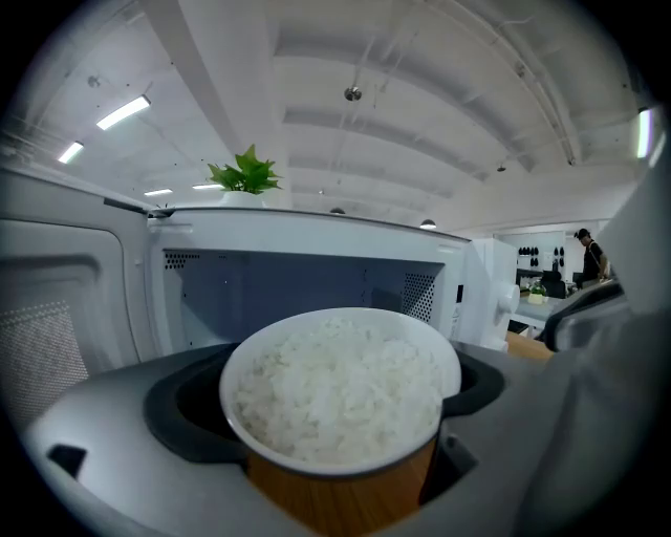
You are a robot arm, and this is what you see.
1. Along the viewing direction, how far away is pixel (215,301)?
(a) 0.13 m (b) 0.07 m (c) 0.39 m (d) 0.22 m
(d)
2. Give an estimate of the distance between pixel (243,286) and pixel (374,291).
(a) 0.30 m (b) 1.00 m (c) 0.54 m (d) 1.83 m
(a)
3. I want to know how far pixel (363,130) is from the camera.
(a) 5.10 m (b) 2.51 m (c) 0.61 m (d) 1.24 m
(b)
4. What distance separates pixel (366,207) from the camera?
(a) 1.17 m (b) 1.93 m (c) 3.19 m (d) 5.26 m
(d)
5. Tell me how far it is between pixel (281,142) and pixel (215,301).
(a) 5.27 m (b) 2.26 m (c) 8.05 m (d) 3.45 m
(d)
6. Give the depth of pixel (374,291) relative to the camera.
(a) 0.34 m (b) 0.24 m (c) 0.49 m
(a)
